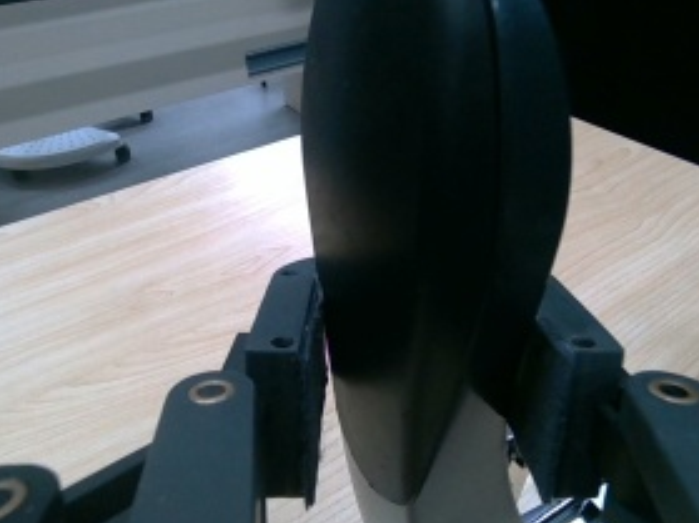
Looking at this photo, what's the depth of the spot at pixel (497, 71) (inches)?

2.5 inches.

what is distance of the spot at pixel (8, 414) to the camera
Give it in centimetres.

32.6 centimetres.

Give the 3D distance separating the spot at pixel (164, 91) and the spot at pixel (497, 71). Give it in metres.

1.576 metres.

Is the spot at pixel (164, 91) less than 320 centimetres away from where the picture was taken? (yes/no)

Yes.

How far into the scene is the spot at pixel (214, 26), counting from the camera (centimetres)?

146.3 centimetres.

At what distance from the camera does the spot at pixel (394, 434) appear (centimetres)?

8.6 centimetres.

